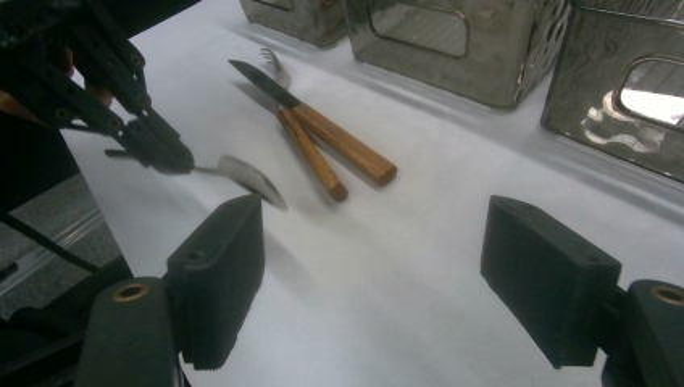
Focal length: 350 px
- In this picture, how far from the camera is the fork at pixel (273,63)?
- 33.3 centimetres.
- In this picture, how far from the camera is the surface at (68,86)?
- 17.4 centimetres.
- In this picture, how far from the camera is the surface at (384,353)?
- 15.8 centimetres.
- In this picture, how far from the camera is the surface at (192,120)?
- 30.9 centimetres.
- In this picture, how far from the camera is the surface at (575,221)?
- 17.8 centimetres.
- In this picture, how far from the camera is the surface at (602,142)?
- 19.3 centimetres.
